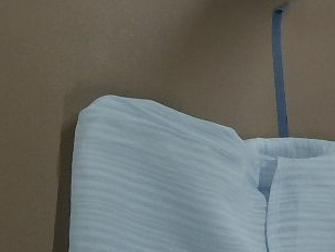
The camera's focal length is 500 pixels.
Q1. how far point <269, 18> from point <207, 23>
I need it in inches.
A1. Around 2.7 inches.

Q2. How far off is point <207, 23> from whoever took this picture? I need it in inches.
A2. 15.9 inches.

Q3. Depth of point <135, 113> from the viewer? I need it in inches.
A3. It's 12.6 inches away.

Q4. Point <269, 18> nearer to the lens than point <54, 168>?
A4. No

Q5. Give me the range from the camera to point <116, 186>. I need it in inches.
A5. It's about 12.0 inches away.

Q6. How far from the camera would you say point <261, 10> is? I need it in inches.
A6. Its depth is about 17.4 inches.

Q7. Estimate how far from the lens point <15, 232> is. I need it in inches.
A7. The depth is 10.8 inches.

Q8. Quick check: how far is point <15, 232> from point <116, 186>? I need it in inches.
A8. roughly 2.5 inches

